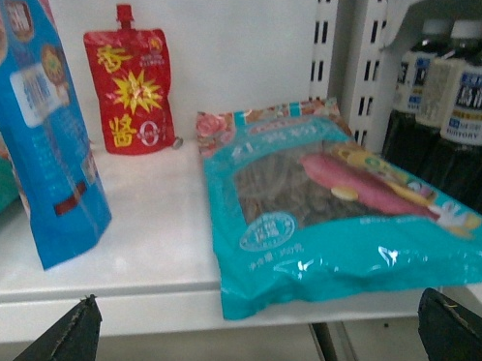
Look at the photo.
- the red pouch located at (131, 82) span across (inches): 3.8
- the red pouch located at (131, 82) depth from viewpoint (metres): 0.484
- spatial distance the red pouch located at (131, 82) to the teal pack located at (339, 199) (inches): 12.6
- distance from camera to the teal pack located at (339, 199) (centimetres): 29.0
